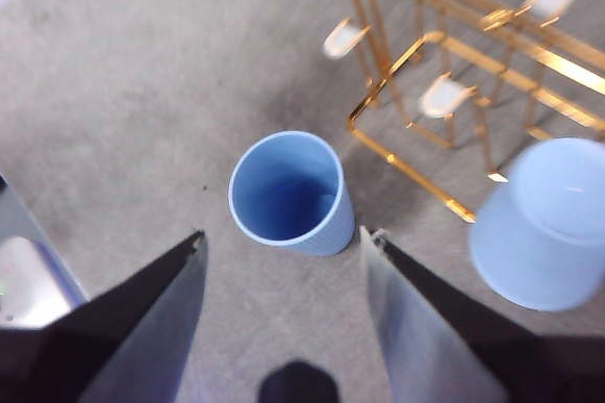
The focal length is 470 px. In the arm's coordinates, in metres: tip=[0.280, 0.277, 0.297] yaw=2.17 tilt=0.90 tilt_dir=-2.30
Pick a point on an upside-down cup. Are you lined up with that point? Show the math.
Upside-down cup: at (545, 221)
Spot straight below the gripper: (392, 358)
Error right in the picture ≈ 0.090 m
Error up in the picture ≈ 0.046 m
Picture right, in the arm's axes = (cos(yaw), sin(yaw)) = (cos(2.17), sin(2.17)) = (-0.564, 0.826)
Picture up, in the arm's axes = (-sin(yaw), cos(yaw)) = (-0.826, -0.564)
Move = error right × picture right + error up × picture up = 0.090 × (-0.564, 0.826) + 0.046 × (-0.826, -0.564) = (-0.089, 0.048) m
Target = tip + move = (0.280, 0.277) + (-0.089, 0.048) = (0.191, 0.325) m
Length of the move = √((-0.089)² + 0.048²) = 0.101 m
Lined up (within 0.02 m)? 0.101 ≥ 0.02, so no
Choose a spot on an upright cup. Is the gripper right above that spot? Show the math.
Upright cup: at (292, 193)
Spot straight below the gripper: (392, 358)
Error right in the picture ≈ -0.071 m
Error up in the picture ≈ 0.130 m
Picture right, in the arm's axes = (cos(yaw), sin(yaw)) = (cos(2.17), sin(2.17)) = (-0.564, 0.826)
Picture up, in the arm's axes = (-sin(yaw), cos(yaw)) = (-0.826, -0.564)
Move = error right × picture right + error up × picture up = -0.071 × (-0.564, 0.826) + 0.130 × (-0.826, -0.564) = (-0.067, -0.132) m
Target = tip + move = (0.280, 0.277) + (-0.067, -0.132) = (0.213, 0.145) m
Length of the move = √((-0.067)² + (-0.132)²) = 0.148 m
Lined up (within 0.02 m)? 0.148 ≥ 0.02, so no
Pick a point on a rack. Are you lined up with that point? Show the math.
Rack: at (445, 47)
Spot straight below the gripper: (392, 358)
Error right in the picture ≈ 0.075 m
Error up in the picture ≈ 0.267 m
Picture right, in the arm's axes = (cos(yaw), sin(yaw)) = (cos(2.17), sin(2.17)) = (-0.564, 0.826)
Picture up, in the arm's axes = (-sin(yaw), cos(yaw)) = (-0.826, -0.564)
Move = error right × picture right + error up × picture up = 0.075 × (-0.564, 0.826) + 0.267 × (-0.826, -0.564) = (-0.263, -0.089) m
Target = tip + move = (0.280, 0.277) + (-0.263, -0.089) = (0.017, 0.188) m
Length of the move = √((-0.263)² + (-0.089)²) = 0.278 m
Lined up (within 0.02 m)? 0.278 ≥ 0.02, so no
